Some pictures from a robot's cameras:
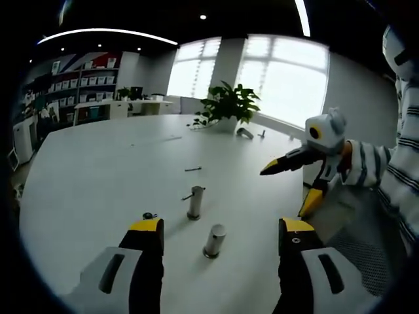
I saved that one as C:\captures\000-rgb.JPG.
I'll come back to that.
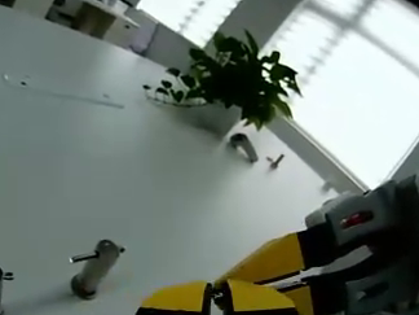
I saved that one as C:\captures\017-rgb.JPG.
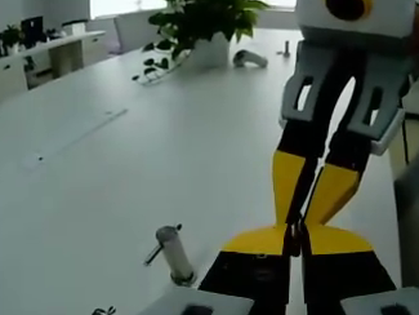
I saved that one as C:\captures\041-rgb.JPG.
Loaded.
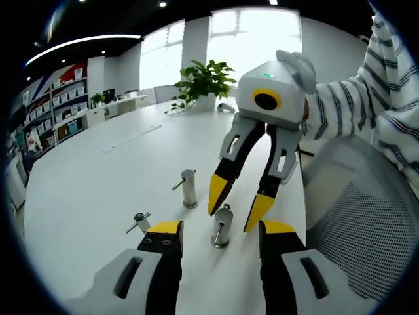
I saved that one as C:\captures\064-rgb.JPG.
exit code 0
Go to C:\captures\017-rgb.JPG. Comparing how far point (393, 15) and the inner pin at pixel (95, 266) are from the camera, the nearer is the inner pin at pixel (95, 266).
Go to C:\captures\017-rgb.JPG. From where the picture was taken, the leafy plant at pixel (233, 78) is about 2.9 feet away.
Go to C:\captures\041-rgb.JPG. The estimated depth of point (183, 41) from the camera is 2.7 feet.
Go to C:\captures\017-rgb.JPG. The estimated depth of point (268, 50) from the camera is 8.8 feet.
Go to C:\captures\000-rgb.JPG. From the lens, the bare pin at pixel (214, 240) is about 0.5 feet away.
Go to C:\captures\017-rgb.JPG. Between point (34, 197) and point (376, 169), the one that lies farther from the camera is point (376, 169).
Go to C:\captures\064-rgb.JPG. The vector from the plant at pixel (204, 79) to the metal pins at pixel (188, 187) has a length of 2.7 feet.
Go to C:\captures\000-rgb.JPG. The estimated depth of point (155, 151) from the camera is 1.5 feet.
